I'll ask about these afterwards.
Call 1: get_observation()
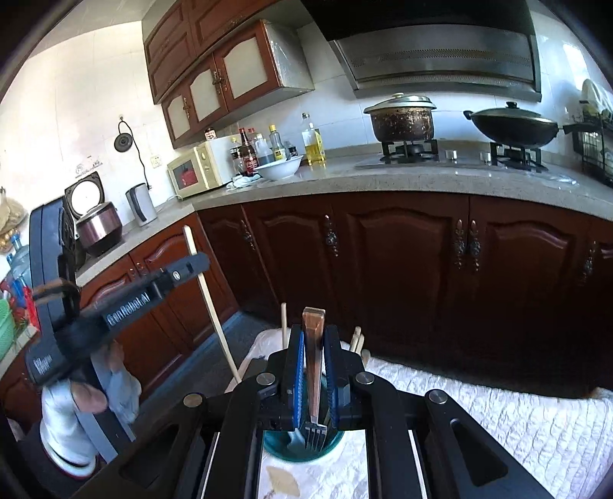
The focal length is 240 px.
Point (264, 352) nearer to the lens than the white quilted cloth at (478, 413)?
No.

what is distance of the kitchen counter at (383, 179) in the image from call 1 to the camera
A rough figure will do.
0.54 meters.

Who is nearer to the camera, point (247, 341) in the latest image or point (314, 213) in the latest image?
Point (314, 213) in the latest image.

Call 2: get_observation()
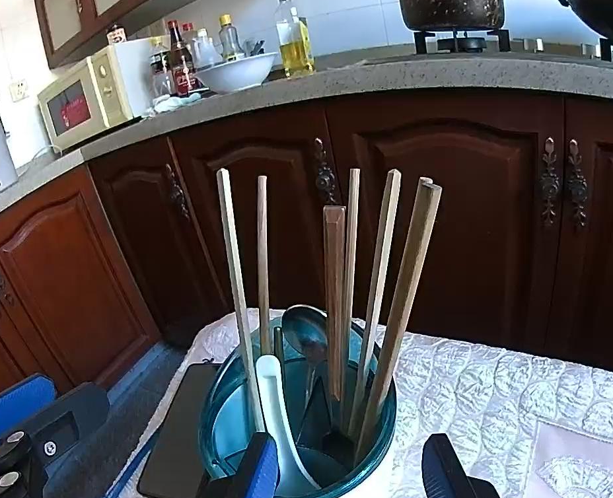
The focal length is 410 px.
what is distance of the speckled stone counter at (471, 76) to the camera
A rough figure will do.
0.53 meters.

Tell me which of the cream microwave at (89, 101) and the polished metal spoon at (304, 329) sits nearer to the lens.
The polished metal spoon.

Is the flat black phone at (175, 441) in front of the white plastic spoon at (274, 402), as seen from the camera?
No.

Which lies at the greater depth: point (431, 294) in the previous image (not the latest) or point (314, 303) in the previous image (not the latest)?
Point (314, 303) in the previous image (not the latest).

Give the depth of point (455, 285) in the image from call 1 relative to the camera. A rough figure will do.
0.60 meters.

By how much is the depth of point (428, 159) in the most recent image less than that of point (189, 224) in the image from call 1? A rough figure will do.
0.43 meters.

